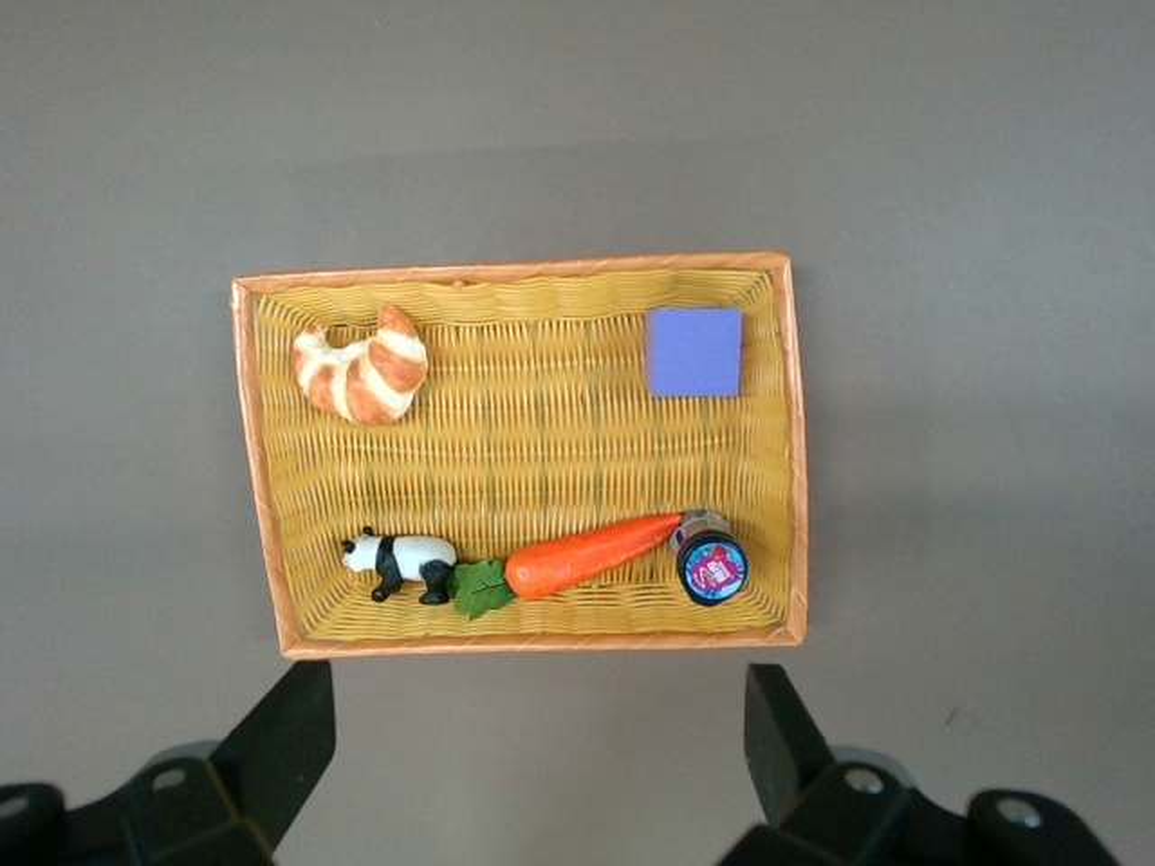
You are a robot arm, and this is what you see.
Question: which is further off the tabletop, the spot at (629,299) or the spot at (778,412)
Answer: the spot at (778,412)

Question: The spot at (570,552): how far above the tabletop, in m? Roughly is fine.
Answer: 0.03m

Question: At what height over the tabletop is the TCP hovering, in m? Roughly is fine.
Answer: 0.40m

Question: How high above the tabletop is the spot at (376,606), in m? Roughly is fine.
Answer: 0.03m

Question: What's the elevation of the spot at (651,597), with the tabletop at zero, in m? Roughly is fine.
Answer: 0.03m

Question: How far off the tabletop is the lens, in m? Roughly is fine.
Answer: 0.56m

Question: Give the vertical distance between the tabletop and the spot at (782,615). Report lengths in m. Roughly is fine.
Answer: 0.06m

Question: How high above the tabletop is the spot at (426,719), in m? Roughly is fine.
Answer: 0.00m

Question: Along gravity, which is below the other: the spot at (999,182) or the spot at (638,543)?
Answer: the spot at (999,182)

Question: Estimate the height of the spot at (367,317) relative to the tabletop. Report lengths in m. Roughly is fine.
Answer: 0.02m

